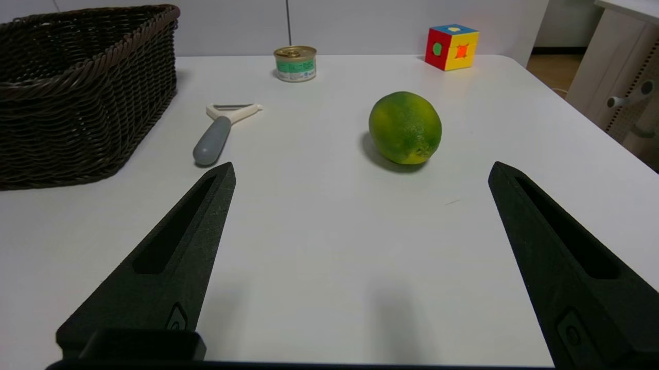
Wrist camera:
Taking horizontal pixel position as a number rising toward the right, does the grey-handled peeler score higher than the green fruit at pixel (405, 128)?
No.
If the aim is to nudge the coloured cube at pixel (451, 47) so it ends up nearer the grey-handled peeler, should the gripper contact the coloured cube at pixel (451, 47) on its right or left side from the camera's perspective?
Right.
Pushing it toward the image centre, which direction does the coloured cube at pixel (451, 47) go: right or left?
Left.
After applying np.flipud to the image, which would appear lower, the grey-handled peeler or the coloured cube at pixel (451, 47)?
The coloured cube.
